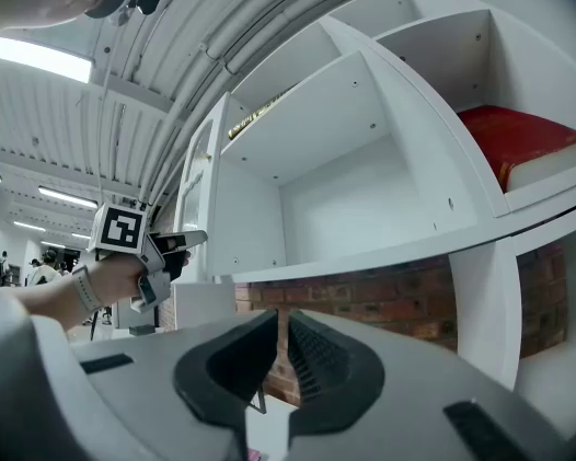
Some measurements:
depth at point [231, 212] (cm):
38.7
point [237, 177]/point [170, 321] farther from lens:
point [170, 321]
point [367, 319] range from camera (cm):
38.3
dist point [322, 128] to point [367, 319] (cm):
49.0
